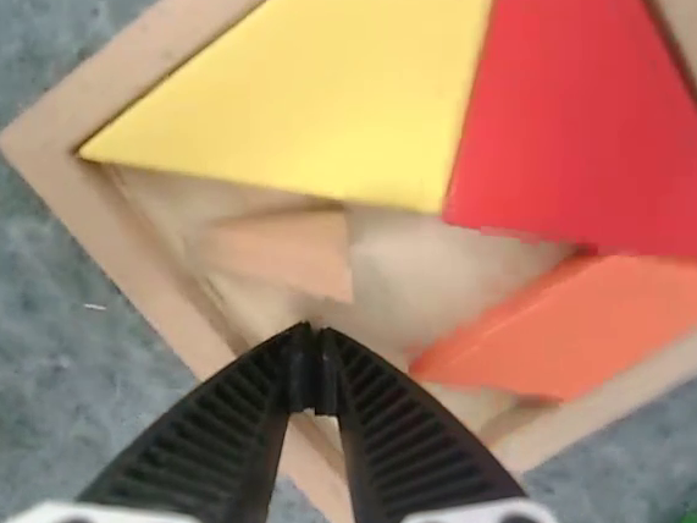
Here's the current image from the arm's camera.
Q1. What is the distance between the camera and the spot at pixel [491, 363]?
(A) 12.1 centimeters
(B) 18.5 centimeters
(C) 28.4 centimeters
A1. (A)

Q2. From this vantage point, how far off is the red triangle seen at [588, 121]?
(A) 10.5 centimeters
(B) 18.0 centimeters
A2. (A)

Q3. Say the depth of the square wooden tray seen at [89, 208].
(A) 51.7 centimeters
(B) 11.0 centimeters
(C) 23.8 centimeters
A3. (B)

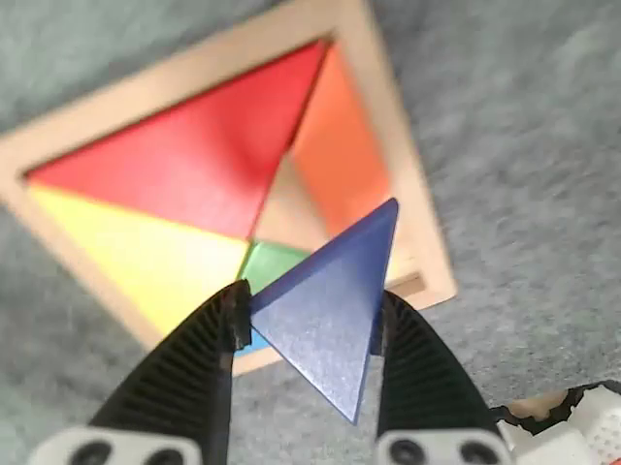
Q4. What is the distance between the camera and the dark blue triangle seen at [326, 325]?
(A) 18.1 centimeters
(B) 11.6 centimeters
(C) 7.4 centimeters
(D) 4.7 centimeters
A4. (B)

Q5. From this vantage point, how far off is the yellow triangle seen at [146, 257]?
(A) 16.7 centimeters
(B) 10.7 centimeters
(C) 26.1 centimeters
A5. (A)

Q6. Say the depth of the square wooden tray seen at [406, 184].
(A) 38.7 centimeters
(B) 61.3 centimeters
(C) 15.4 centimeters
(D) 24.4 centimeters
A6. (C)

